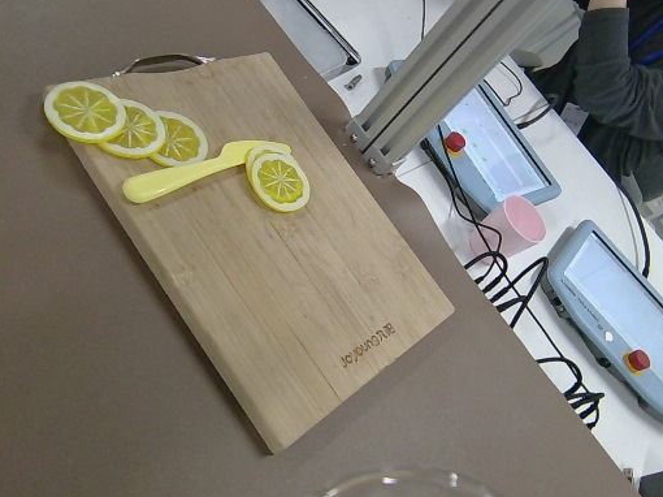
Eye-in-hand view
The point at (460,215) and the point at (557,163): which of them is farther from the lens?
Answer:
The farther one is the point at (557,163).
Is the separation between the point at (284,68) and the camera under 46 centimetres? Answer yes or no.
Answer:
No
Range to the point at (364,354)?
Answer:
Close to 49.4 centimetres.
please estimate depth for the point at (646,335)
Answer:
I'd estimate 89.8 centimetres.
